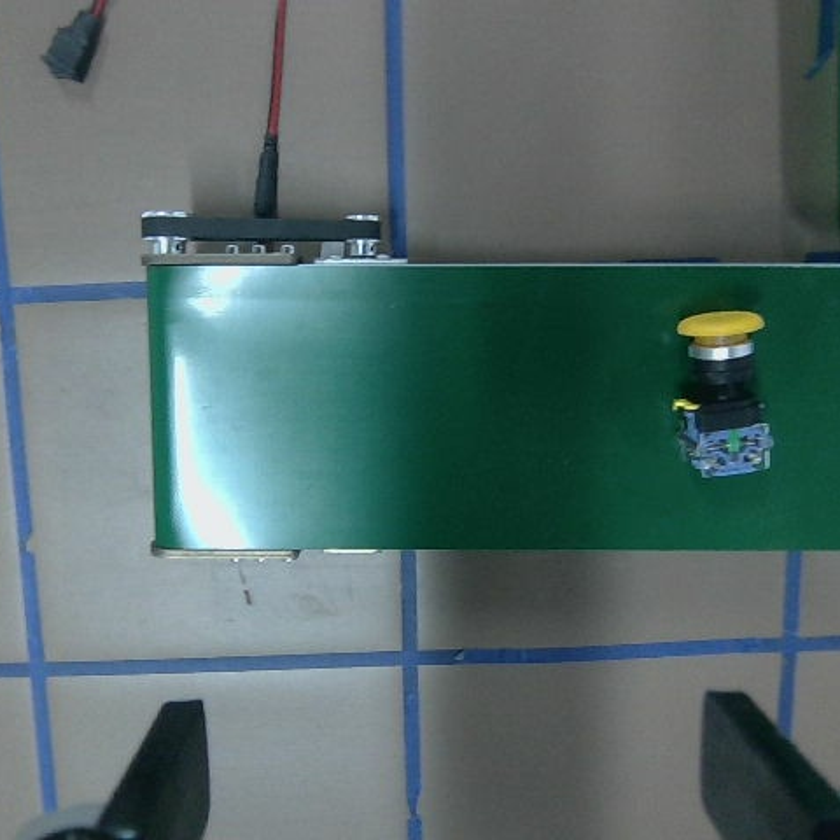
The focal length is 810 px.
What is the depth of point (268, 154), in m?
0.471
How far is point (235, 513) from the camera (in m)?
0.432
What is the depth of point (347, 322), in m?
0.419
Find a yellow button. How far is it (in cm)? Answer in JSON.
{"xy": [713, 324], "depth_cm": 40.4}
